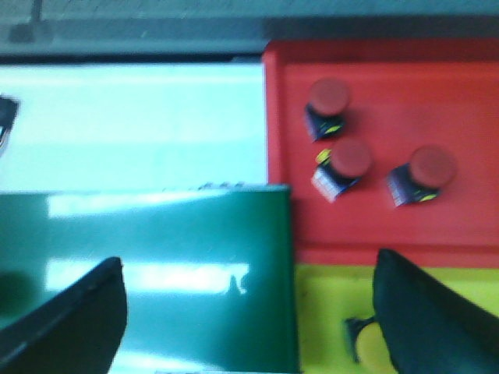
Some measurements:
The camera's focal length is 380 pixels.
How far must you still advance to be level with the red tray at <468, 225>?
approximately 23.7 cm

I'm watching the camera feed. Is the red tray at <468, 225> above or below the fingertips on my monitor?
above

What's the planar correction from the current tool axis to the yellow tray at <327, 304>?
7.3 cm to the right; 16.9 cm down

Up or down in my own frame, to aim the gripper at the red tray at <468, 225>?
down

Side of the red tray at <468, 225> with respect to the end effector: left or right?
right

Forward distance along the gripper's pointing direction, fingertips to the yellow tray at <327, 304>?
approximately 20.0 cm

